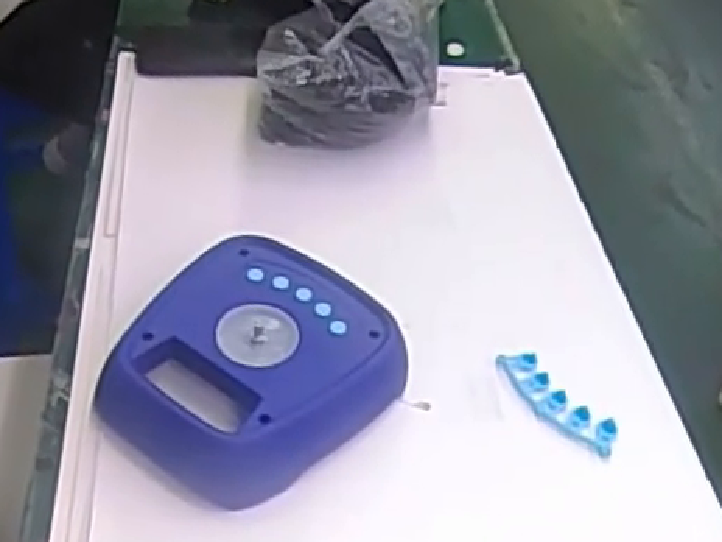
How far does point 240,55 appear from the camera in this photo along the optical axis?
910 mm

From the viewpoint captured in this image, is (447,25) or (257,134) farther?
(447,25)

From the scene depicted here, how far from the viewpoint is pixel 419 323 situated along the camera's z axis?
88.6 centimetres

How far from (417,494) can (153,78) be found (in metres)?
0.460

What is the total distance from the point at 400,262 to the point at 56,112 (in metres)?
0.712

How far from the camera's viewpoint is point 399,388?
653 millimetres

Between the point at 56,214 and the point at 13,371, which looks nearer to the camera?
the point at 13,371

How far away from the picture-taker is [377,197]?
2.835 ft

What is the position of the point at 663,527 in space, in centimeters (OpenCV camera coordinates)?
(19.1, 16.1, 65.1)

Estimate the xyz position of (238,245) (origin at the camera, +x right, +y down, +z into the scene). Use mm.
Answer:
(-85, -18, 690)

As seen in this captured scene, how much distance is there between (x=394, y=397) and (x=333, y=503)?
0.081 meters

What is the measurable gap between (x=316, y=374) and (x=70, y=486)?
16.0cm

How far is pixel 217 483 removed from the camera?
586 mm

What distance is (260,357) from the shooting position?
0.626 meters

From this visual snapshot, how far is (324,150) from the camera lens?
84.4 cm

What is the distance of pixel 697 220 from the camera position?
4.782 feet

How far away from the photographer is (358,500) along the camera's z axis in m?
0.669

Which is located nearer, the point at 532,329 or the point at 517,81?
the point at 532,329

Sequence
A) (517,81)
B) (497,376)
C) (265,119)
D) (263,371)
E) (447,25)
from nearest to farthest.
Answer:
1. (263,371)
2. (497,376)
3. (265,119)
4. (517,81)
5. (447,25)

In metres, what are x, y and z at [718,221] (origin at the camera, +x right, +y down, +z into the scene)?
(0.502, -0.070, 1.413)

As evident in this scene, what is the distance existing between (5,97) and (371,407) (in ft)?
3.287

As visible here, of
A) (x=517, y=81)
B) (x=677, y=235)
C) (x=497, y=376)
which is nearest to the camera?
(x=497, y=376)

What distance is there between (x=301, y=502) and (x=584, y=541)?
183 mm
